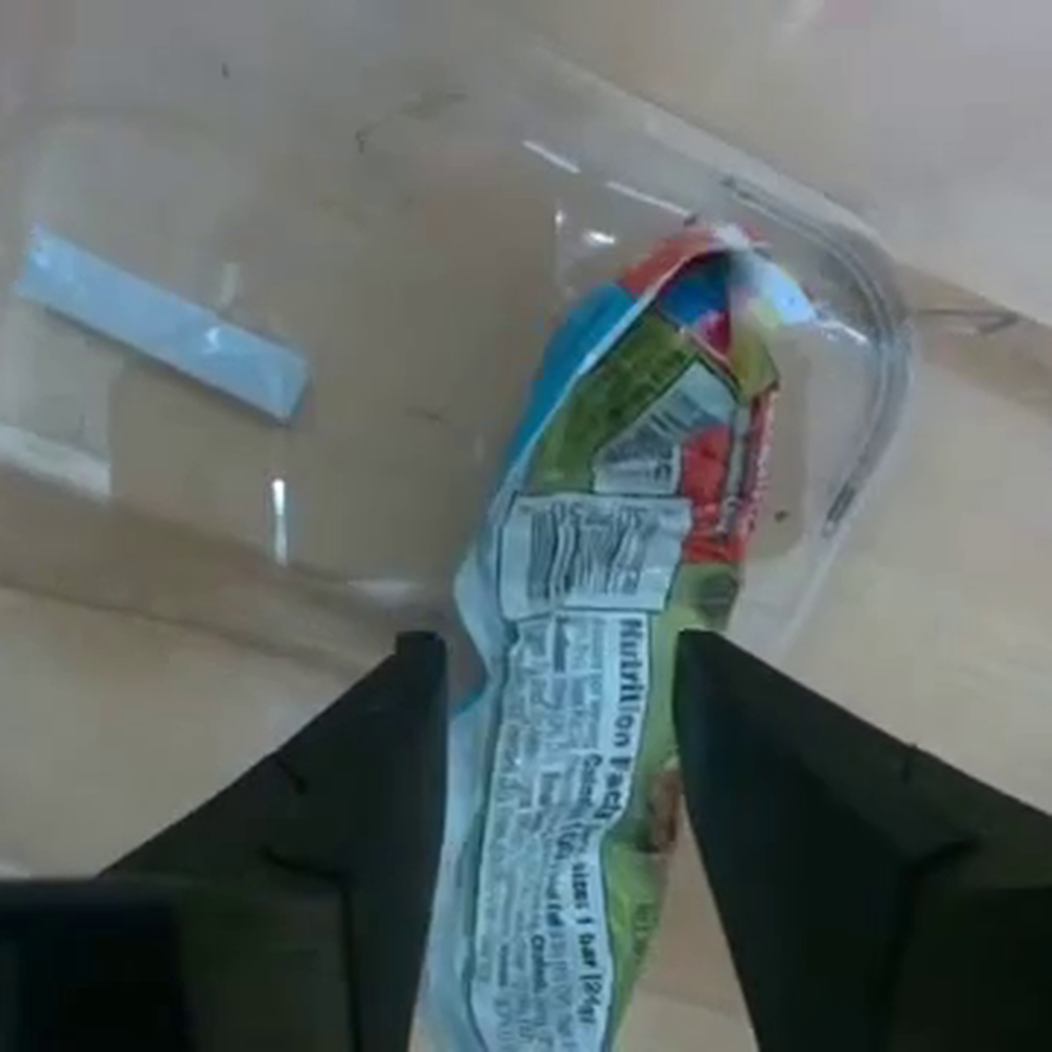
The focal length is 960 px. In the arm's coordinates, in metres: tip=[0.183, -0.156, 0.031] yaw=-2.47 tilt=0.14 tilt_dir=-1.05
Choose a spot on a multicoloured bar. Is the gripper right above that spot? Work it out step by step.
Multicoloured bar: at (606, 702)
Where the gripper would land: (570, 637)
Error right in the image ~ 0.005 m
Error up in the image ~ -0.009 m
Image right, in the arm's axes = (cos(yaw), sin(yaw)) = (cos(-2.47), sin(-2.47)) = (-0.783, -0.622)
Image up, in the arm's axes = (-sin(yaw), cos(yaw)) = (0.622, -0.783)
Move = error right * image right + error up * image up = 0.005 * (-0.783, -0.622) + (-0.009) * (0.622, -0.783) = (-0.010, 0.004) m
Target = tip + move = (0.183, -0.156) + (-0.010, 0.004) = (0.173, -0.152) m
Distance to move = sqrt((-0.010)**2 + 0.004**2) = 0.011 m
Lined up (within 0.02 m)? 0.011 < 0.02, so yes
